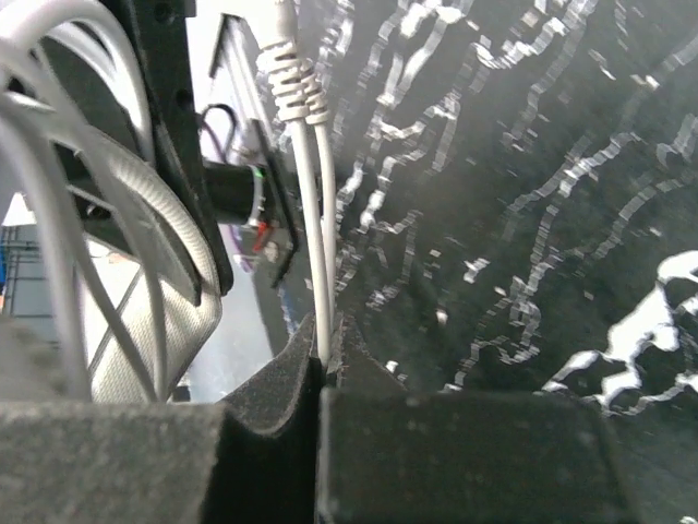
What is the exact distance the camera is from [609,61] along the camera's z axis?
0.177 metres

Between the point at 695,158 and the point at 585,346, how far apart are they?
0.249 ft

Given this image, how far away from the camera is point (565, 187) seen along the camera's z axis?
19.2 cm

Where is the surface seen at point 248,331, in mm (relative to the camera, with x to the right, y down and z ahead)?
(-115, 79, 539)

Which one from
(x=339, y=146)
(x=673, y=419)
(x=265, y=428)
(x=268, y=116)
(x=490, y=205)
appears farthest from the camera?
(x=268, y=116)

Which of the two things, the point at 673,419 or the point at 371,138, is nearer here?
the point at 673,419

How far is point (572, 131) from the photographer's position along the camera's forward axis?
190 mm

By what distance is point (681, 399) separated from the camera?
5.96 inches

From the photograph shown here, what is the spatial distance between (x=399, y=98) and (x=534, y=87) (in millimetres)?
105

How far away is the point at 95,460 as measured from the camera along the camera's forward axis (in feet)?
0.101

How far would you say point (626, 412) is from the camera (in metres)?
0.167

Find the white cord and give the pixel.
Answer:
[312, 218]

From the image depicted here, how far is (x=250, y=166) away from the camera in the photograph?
0.489 metres

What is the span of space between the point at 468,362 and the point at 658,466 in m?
0.093

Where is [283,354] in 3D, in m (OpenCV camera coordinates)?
(-0.015, 0.021, 0.106)

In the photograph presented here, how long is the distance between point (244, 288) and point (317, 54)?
0.275 meters

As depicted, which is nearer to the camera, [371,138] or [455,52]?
[455,52]

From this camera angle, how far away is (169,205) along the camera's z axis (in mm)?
185
